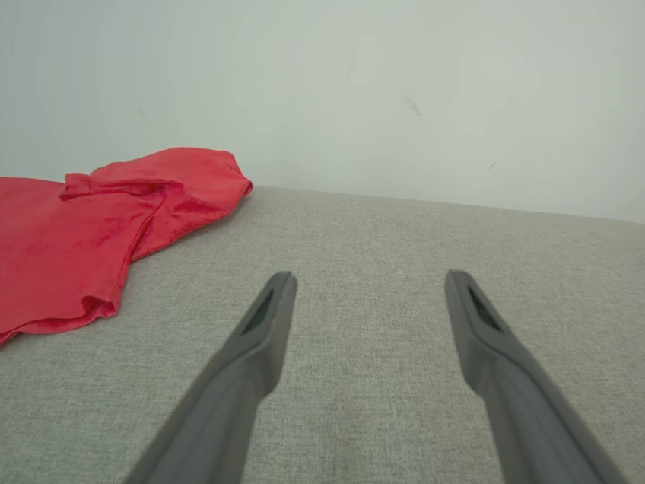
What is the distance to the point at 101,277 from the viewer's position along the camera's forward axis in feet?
0.84

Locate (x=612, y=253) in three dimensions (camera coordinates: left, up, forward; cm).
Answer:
(-29.5, -1.2, 35.3)

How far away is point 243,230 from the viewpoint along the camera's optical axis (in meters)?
0.34

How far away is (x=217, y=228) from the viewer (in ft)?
1.11

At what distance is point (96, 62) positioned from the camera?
577mm

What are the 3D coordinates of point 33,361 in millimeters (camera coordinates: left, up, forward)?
(158, -66, 218)

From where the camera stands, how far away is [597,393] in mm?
208

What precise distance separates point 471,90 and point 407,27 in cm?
14.2

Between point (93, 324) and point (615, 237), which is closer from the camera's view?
point (93, 324)

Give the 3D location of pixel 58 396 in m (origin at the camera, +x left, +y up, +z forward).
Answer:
(0.133, -0.078, 0.202)

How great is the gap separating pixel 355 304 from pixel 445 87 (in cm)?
45.4

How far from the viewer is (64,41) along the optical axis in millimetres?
563

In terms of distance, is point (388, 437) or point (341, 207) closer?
point (388, 437)

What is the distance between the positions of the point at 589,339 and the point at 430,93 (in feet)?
1.48

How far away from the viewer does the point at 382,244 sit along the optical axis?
329mm

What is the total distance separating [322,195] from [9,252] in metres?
0.27

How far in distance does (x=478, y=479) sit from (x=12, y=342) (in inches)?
10.35

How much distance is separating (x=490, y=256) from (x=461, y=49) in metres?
0.38

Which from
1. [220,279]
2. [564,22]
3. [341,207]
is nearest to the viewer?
[220,279]

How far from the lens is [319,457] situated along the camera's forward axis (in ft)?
0.58

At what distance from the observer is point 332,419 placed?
7.61 inches

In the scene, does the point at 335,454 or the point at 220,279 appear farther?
the point at 220,279

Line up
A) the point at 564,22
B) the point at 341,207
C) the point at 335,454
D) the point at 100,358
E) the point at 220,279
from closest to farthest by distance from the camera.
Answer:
1. the point at 335,454
2. the point at 100,358
3. the point at 220,279
4. the point at 341,207
5. the point at 564,22
